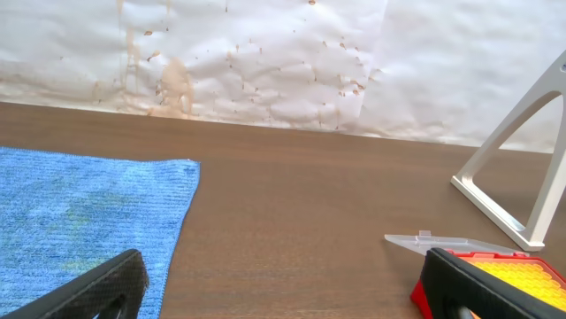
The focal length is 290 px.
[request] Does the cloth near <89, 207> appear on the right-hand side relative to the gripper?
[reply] no
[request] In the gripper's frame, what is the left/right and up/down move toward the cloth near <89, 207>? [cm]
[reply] left by 23.3 and down by 12.5
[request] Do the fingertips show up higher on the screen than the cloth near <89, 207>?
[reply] no
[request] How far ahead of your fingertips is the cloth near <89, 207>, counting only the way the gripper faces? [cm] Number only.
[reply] 19.0
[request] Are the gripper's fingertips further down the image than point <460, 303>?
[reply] no
